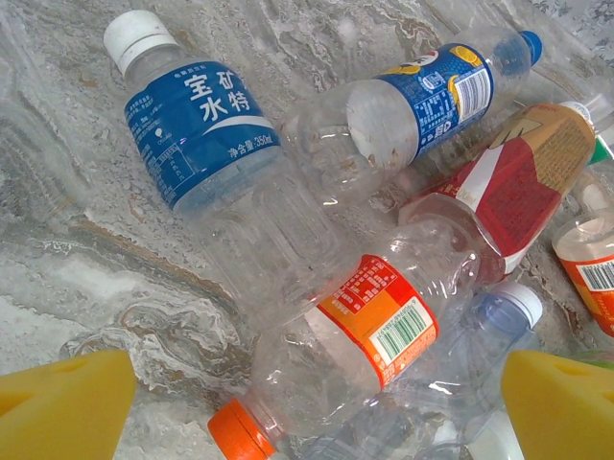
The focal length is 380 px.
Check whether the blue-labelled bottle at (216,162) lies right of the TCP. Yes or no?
No.
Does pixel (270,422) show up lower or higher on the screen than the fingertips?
In the camera image, pixel (270,422) appears lower than the fingertips.
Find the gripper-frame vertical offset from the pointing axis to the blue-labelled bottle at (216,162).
The TCP, moving up or down in the end effector's frame to center on the blue-labelled bottle at (216,162), needs to go 3.0 cm up.
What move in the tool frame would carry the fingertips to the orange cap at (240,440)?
The TCP reaches the orange cap at (240,440) after a tool-frame translation of 3.2 cm left, 7.7 cm down and 3.6 cm forward.
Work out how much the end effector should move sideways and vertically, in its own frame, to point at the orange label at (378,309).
In gripper coordinates, pointing the fingers straight at the orange label at (378,309) calls for a shift of 2.9 cm right and 3.8 cm down.
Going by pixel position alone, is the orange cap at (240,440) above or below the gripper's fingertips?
In the picture, the orange cap at (240,440) is below the gripper's fingertips.
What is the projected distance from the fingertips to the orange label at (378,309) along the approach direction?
Still 7.5 cm.
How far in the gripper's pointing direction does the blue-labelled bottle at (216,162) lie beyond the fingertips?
It's 8.5 cm.
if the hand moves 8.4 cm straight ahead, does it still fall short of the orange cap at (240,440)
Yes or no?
No.
